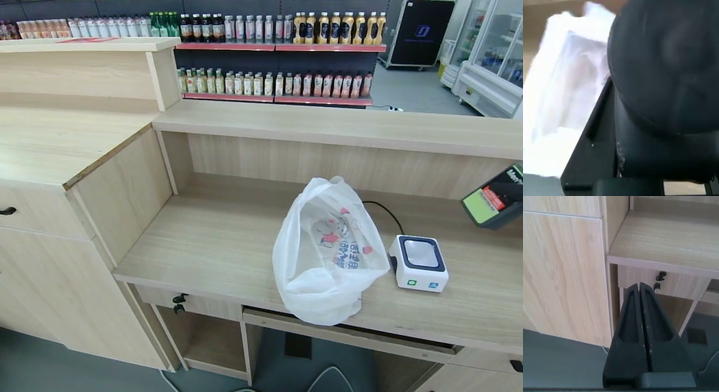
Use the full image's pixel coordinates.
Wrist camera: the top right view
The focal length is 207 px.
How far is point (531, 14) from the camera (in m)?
0.719
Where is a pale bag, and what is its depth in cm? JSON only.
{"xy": [554, 102], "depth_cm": 49.0}
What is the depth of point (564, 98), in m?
0.508
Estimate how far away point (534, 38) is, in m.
0.661
